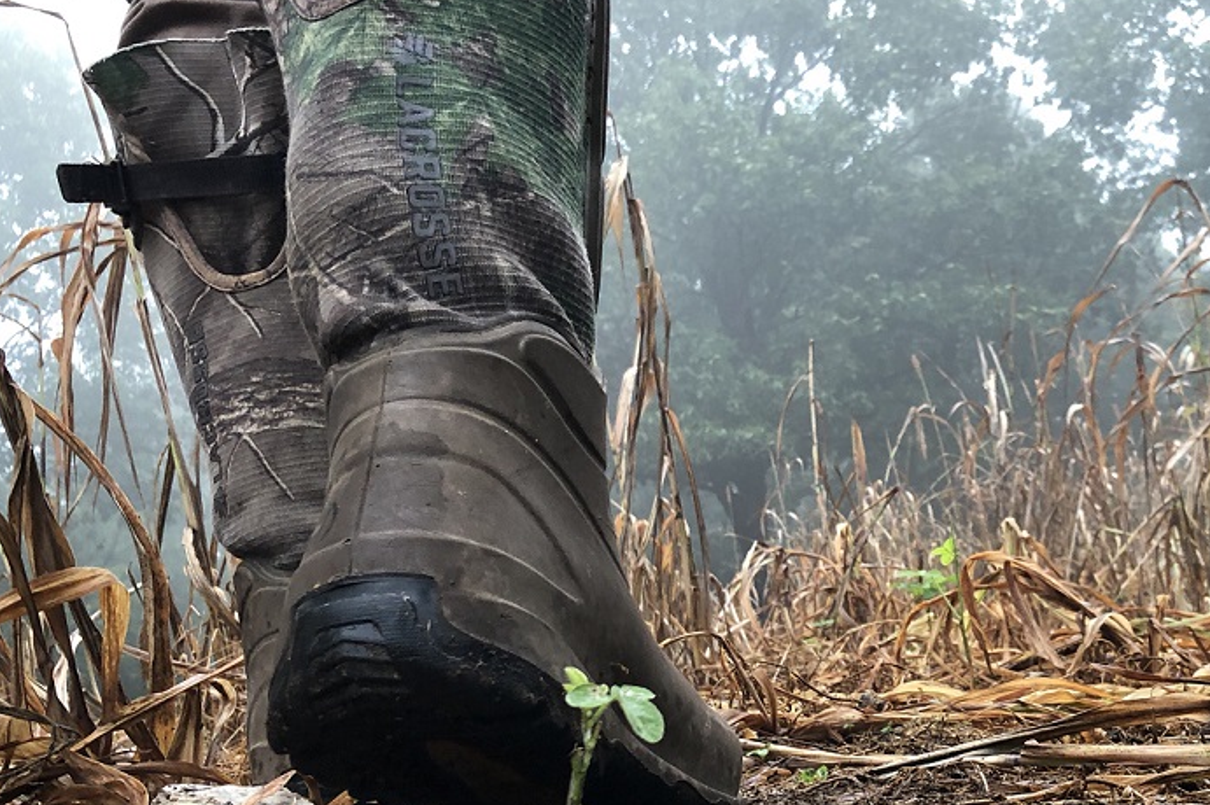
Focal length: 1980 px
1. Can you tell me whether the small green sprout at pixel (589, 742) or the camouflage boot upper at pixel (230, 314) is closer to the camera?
small green sprout
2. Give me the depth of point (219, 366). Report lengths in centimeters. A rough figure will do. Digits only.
114
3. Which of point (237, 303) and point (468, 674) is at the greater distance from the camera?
point (237, 303)
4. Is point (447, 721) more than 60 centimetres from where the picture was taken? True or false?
True
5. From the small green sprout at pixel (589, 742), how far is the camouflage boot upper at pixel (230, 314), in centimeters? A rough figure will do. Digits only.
48
